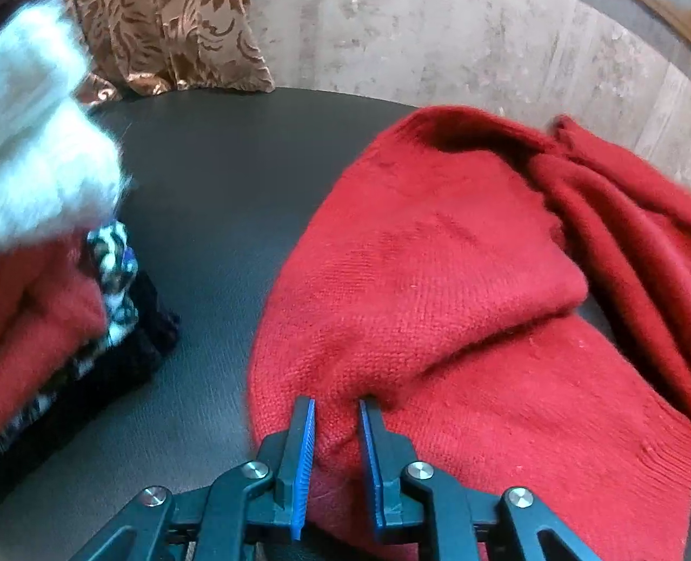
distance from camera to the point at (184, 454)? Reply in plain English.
10.9 centimeters from the camera.
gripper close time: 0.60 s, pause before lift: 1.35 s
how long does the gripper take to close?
it takes 0.60 s to close.
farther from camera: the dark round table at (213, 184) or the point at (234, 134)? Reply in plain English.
My answer is the point at (234, 134).
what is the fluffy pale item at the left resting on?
a pile of folded fabrics
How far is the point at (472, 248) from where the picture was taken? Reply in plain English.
About 16.9 centimeters from the camera.
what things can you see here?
there's a red knitted garment, a stack of folded fabrics with a fluffy pale one on top, a shiny brown patterned cushion or fabric, a dark surface and the gripper's two fingers.
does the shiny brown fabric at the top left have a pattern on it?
yes, it has a swirly leaf-like pattern.
